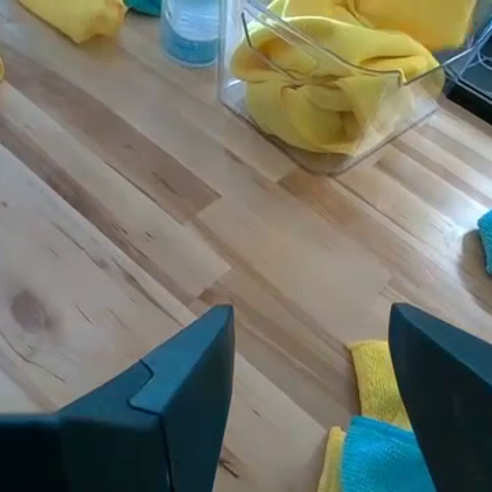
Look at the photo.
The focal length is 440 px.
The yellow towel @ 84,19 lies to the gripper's left.
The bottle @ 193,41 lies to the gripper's left.
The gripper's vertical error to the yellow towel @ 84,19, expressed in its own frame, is 0.108 m up.
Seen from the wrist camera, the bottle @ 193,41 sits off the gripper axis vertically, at 0.090 m up.
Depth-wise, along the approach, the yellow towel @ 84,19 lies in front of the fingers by 0.352 m.
